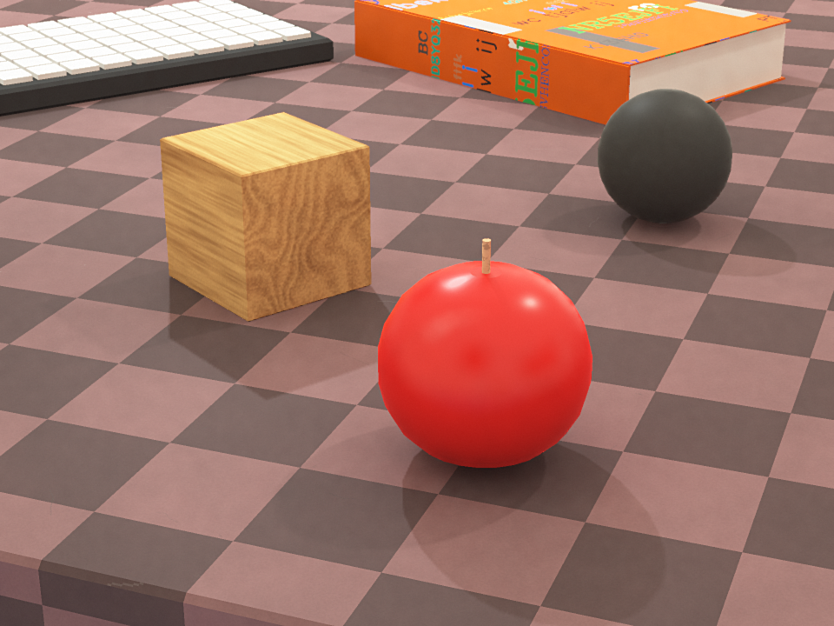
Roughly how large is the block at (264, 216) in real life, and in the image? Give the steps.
Real span ≈ 7.9 cm
Opposite edges: (166, 223), (369, 209)
Apparent span = sqrt((369 - 166)^2 + (223 - 209)^2) = 203 px
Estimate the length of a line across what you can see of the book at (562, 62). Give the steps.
Real span ≈ 23.1 cm
Opposite edges: (378, 62), (782, 62)
Apparent span = 782 - 378 = 404 px
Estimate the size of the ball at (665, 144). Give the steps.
Real span ≈ 5.6 cm
Opposite edges: (665, 89), (665, 223)
Apparent span = 223 - 89 = 134 px
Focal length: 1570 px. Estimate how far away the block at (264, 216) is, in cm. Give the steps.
Depth = focal length * real span / apparent span = 1570 * 7.9 / 203 = 61.1 cm
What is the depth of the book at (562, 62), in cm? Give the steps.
Depth = focal length * real span / apparent span = 1570 * 23.1 / 404 = 89.8 cm
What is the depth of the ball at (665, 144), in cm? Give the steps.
Depth = focal length * real span / apparent span = 1570 * 5.6 / 134 = 65.6 cm
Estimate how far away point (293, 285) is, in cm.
58.6
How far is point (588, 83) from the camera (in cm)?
80.8
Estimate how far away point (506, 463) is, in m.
0.465
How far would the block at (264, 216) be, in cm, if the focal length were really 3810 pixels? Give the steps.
Depth = focal length * real span / apparent span = 3810 * 7.9 / 203 = 148.3 cm
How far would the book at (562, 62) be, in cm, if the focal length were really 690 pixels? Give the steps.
Depth = focal length * real span / apparent span = 690 * 23.1 / 404 = 39.5 cm
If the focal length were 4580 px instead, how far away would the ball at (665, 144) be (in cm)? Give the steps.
Depth = focal length * real span / apparent span = 4580 * 5.6 / 134 = 191.4 cm
